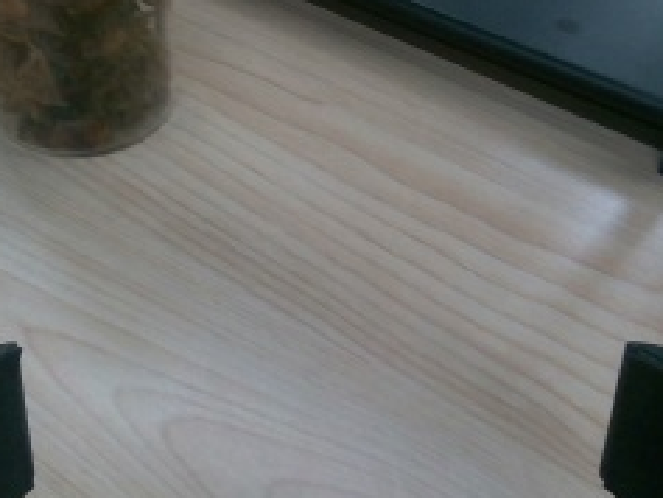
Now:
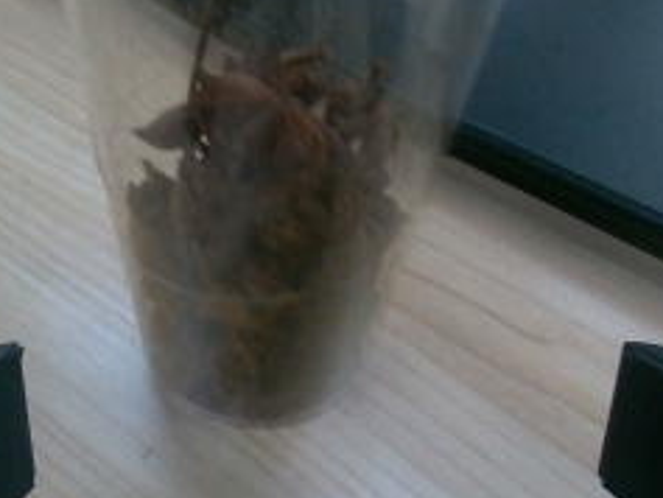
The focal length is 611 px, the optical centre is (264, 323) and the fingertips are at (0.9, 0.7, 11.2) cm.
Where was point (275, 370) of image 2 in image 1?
[86, 90]
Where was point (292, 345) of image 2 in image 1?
[104, 59]
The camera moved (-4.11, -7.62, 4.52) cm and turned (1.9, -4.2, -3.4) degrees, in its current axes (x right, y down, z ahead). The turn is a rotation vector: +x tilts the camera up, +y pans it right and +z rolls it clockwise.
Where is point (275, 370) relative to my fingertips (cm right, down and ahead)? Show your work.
In image 1: (86, 90)
Lens distortion: small
Without the rotation = (86, 90) rotated by (-1.9, 4.2, 3.4) degrees = (148, 108)
Parallax in y = 108 − 370 = -262 px
Pixels from centre = 108 − 323 = -215 px
Depth = (focal length × move down − pixels from centre × move ahead) / parallax = (611 × (-7.62) − (-215) × 4.52) / (-262) = (-4655.82 − (-971.8)) / (-262) = -3684.02 / (-262) = 14.1 cm
Right of the camera = (x − centre x) × depth / focal length = (275 − 264) × 14.1 / 611 = 0.3 cm
Down from the camera = (y − centre y) × depth / focal length = (370 − 323) × 14.1 / 611 = 1.1 cm
From the fingertips = (right, down, depth) − fingertips = (0.3, 1.1, 14.1) − (0.9, 0.7, 11.2) = (-0.6, 0.4, 2.9) cm
Between the fingers? no
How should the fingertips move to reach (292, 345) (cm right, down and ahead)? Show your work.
In image 1: (104, 59)
Lens distortion: small
Without the rotation = (104, 59) rotated by (-1.9, 4.2, 3.4) degrees = (168, 79)
Parallax in y = 79 − 345 = -266 px
Pixels from centre = 79 − 323 = -244 px
Depth = (focal length × move down − pixels from centre × move ahead) / parallax = (611 × (-7.62) − (-244) × 4.52) / (-266) = (-4655.82 − (-1102.88)) / (-266) = -3552.94 / (-266) = 13.4 cm
Right of the camera = (x − centre x) × depth / focal length = (292 − 264) × 13.4 / 611 = 0.6 cm
Down from the camera = (y − centre y) × depth / focal length = (345 − 323) × 13.4 / 611 = 0.5 cm
From the fingertips = (right, down, depth) − fingertips = (0.6, 0.5, 13.4) − (0.9, 0.7, 11.2) = (-0.3, -0.2, 2.2) cm
Between the fingers? no
